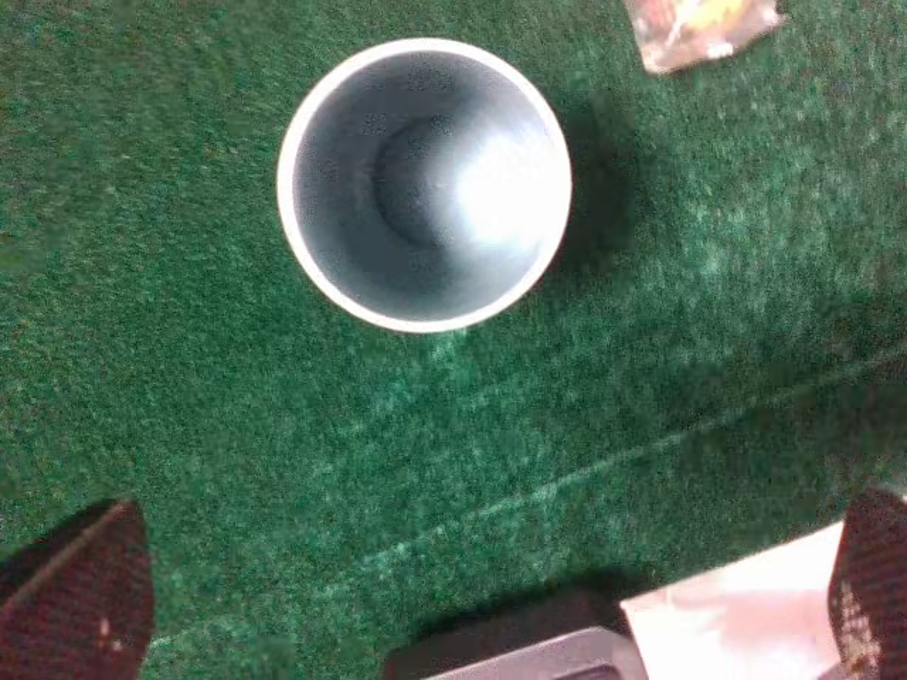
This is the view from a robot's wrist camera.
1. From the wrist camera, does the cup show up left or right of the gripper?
That's left.
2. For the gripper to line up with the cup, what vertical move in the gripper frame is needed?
The cup is 0.013 meters up.
